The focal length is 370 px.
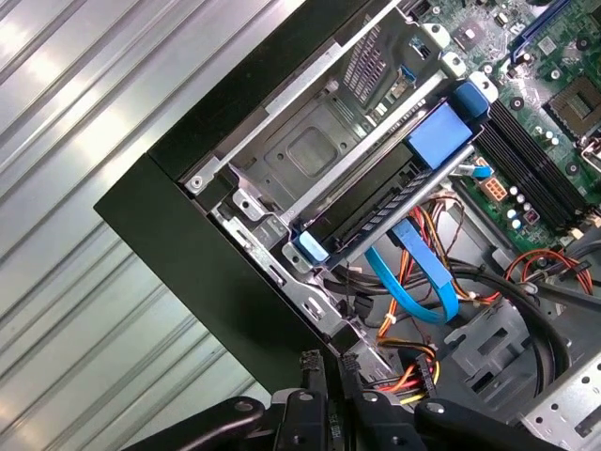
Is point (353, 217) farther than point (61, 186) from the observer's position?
No

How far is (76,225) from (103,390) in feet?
0.52

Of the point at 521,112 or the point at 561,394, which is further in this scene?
the point at 521,112

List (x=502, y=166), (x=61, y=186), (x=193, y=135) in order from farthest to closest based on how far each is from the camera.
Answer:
1. (x=61, y=186)
2. (x=502, y=166)
3. (x=193, y=135)

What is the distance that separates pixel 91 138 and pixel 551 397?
0.39 m

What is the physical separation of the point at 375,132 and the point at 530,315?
0.18 m

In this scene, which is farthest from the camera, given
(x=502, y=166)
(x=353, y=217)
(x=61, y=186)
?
(x=61, y=186)

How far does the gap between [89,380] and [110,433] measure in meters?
0.06

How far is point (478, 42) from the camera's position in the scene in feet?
1.04

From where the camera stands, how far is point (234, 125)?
0.539 feet

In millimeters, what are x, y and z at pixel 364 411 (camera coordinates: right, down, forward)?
(18, 51, 104)

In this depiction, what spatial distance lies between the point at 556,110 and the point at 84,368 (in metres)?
0.49

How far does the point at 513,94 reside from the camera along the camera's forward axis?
0.32 metres

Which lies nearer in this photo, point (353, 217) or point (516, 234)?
point (353, 217)

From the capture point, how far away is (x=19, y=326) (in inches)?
13.64

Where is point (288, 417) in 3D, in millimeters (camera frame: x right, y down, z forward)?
(-3, 50, 98)

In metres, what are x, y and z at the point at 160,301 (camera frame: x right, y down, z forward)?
(-0.131, 0.067, 0.347)

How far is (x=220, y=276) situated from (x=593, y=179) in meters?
0.34

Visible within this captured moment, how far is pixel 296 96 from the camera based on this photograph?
0.558 feet

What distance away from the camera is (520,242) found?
0.33 m

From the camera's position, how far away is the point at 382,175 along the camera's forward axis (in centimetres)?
18.7

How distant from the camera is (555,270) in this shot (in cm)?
31.1

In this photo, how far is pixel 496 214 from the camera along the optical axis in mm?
326
